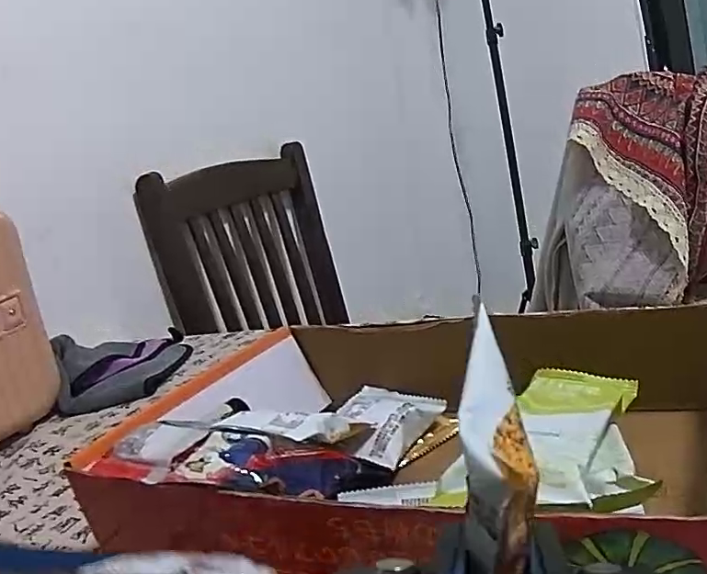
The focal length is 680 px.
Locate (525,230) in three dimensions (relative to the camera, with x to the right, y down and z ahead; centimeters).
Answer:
(45.4, -15.6, 178.6)

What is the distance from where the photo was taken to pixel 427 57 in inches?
73.18

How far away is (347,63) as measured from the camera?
1.56 meters

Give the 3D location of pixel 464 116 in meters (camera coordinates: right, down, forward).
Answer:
(0.283, -0.461, 1.779)

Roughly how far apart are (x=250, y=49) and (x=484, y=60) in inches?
27.89

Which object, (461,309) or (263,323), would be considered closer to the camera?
(263,323)

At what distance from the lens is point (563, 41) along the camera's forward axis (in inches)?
66.52

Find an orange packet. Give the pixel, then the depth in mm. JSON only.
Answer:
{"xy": [499, 476], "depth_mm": 97}

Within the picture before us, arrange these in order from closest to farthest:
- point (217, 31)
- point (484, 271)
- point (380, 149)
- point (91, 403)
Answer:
point (91, 403) < point (217, 31) < point (380, 149) < point (484, 271)

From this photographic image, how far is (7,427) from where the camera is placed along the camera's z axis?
2.103 ft

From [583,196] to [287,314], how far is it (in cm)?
57.0

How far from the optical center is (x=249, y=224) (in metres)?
1.22

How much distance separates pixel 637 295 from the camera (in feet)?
3.23

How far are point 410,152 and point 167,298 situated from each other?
35.51 inches

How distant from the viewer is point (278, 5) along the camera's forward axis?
135.4 centimetres

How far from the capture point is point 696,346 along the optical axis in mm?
373

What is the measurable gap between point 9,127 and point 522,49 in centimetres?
130.0

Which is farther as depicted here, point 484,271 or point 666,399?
point 484,271
